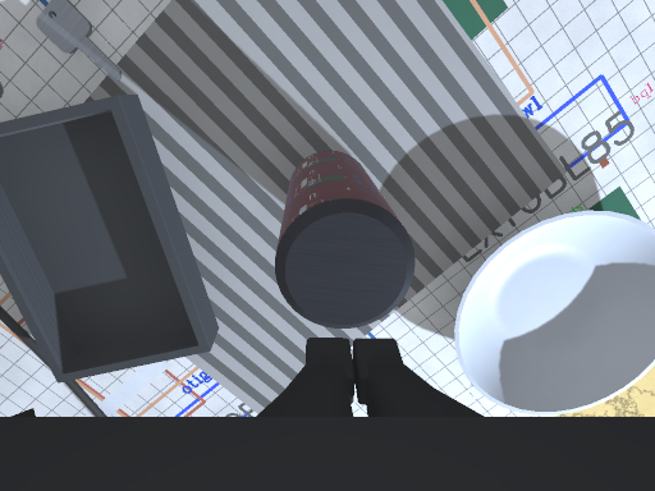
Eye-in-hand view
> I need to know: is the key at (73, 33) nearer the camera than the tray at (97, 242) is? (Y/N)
Y
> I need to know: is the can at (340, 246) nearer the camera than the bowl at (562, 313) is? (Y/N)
Y
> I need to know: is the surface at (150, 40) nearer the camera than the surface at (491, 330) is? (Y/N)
Y
